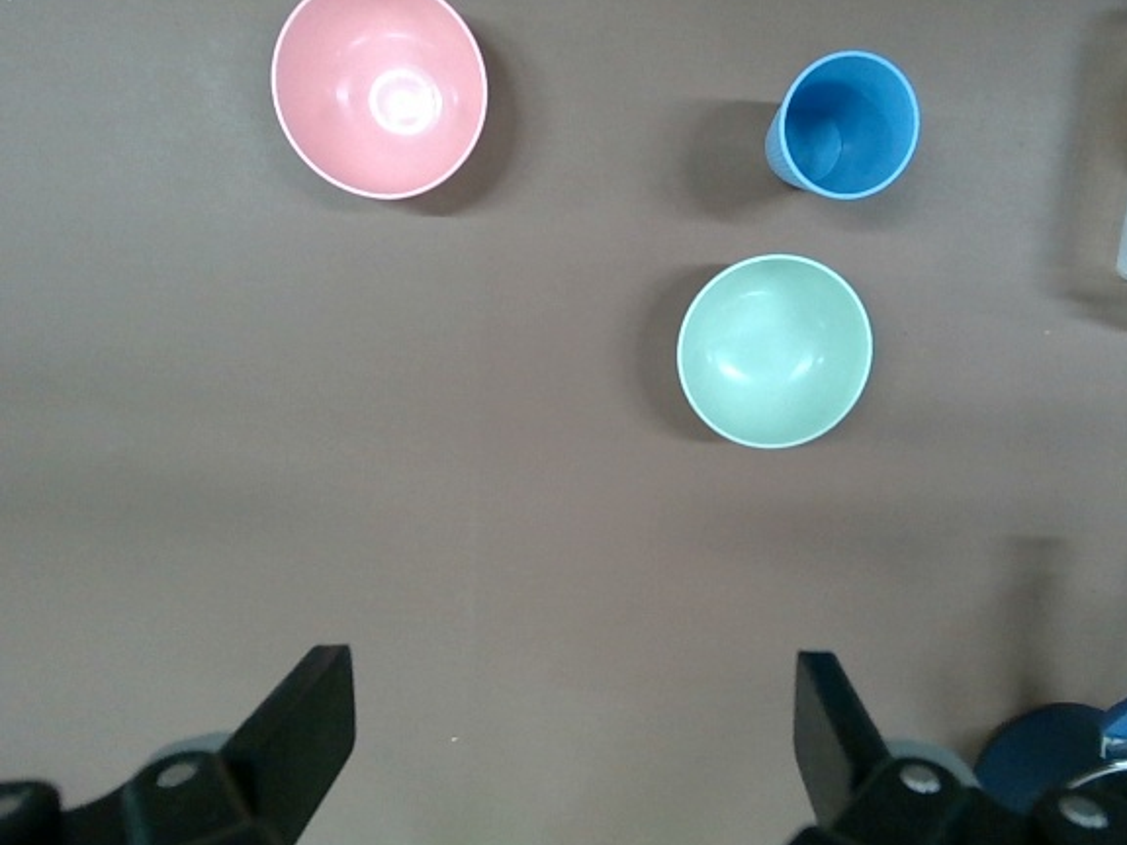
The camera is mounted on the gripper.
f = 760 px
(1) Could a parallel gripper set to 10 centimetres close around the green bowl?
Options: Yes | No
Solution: No
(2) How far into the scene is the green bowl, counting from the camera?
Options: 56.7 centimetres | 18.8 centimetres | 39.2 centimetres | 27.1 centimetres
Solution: 56.7 centimetres
